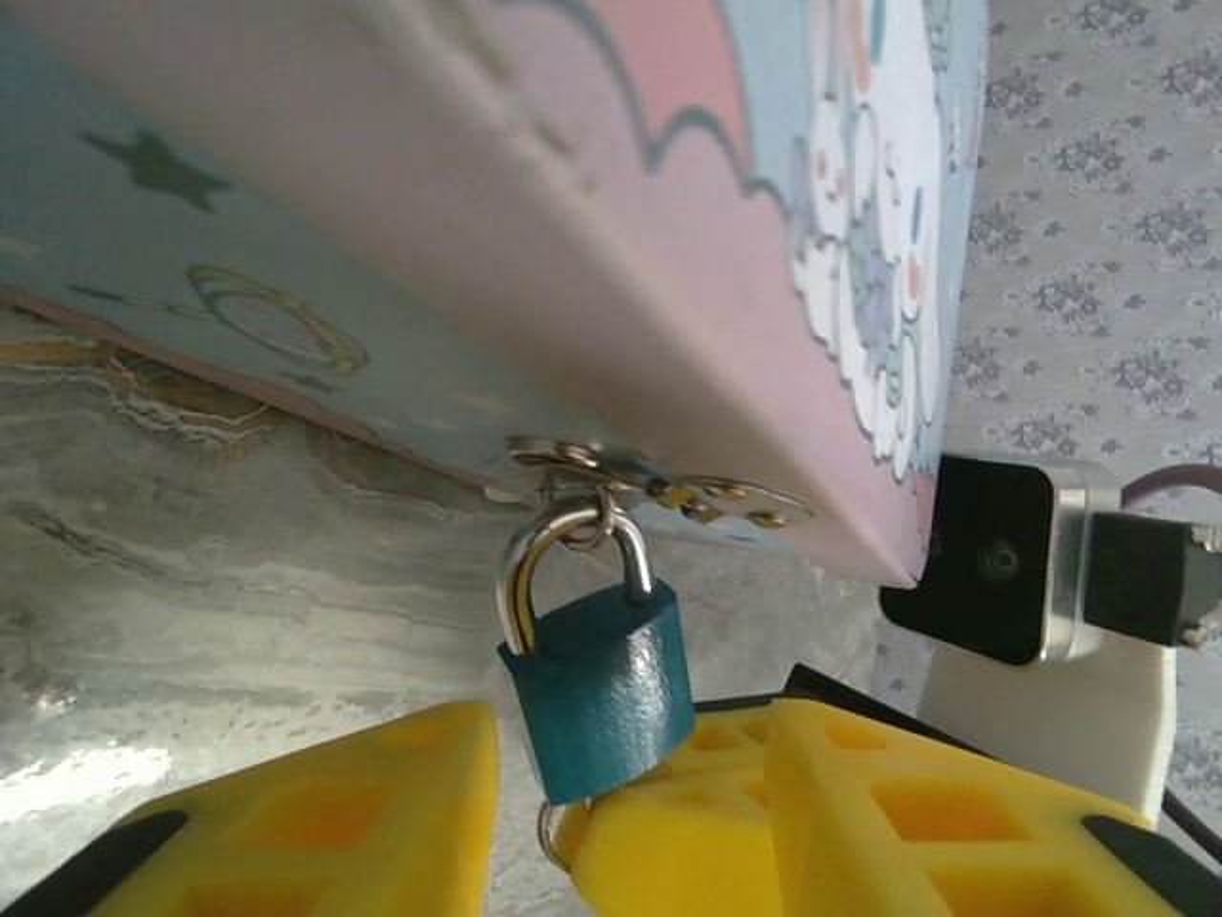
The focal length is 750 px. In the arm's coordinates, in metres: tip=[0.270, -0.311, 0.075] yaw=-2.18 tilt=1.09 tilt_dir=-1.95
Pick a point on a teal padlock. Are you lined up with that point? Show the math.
Teal padlock: at (594, 688)
Where the gripper would land if lowered vertically: (547, 714)
Error right in the picture ≈ 0.005 m
Error up in the picture ≈ 0.002 m
Picture right, in the arm's axes = (cos(yaw), sin(yaw)) = (cos(-2.18), sin(-2.18)) = (-0.572, -0.820)
Picture up, in the arm's axes = (-sin(yaw), cos(yaw)) = (0.820, -0.572)
Move = error right × picture right + error up × picture up = 0.005 × (-0.572, -0.820) + 0.002 × (0.820, -0.572) = (-0.001, -0.005) m
New position = tip + move = (0.270, -0.311) + (-0.001, -0.005) = (0.269, -0.316) m
Distance to move = √((-0.001)² + (-0.005)²) = 0.005 m
Lined up (within 0.02 m)? 0.005 < 0.02, so yes
